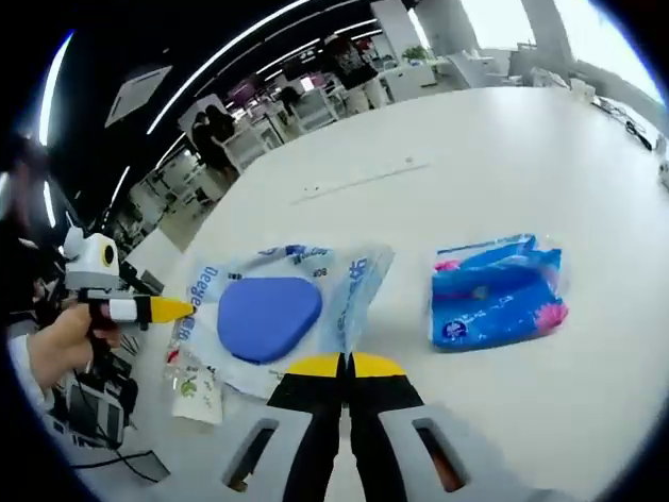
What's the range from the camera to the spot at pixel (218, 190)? ~3731 millimeters
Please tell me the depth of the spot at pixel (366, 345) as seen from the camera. ~198 millimeters
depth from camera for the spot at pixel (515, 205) ~216 millimeters
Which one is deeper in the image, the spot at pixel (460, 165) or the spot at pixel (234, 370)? the spot at pixel (460, 165)
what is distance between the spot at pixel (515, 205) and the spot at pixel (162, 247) ~2277 millimeters
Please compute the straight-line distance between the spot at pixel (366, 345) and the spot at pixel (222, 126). ~3444 millimeters
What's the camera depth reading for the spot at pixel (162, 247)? ~1606 millimeters
